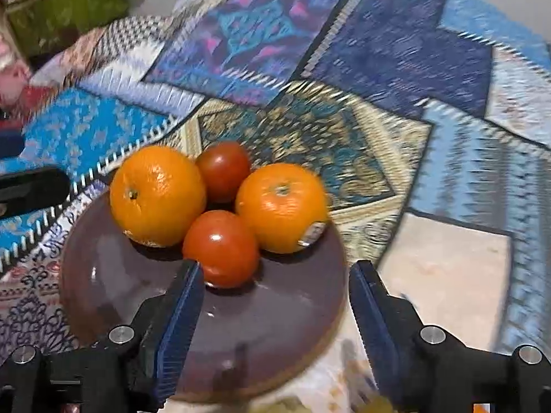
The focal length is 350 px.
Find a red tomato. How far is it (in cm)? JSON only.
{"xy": [220, 239], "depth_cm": 19.9}
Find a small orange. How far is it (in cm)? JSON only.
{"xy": [159, 194], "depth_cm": 20.2}
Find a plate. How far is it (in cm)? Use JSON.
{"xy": [261, 333], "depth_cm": 19.2}
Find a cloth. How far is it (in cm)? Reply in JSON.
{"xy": [446, 181], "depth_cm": 28.1}
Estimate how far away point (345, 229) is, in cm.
25.9
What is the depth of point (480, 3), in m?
0.430
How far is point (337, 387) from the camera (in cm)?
16.9
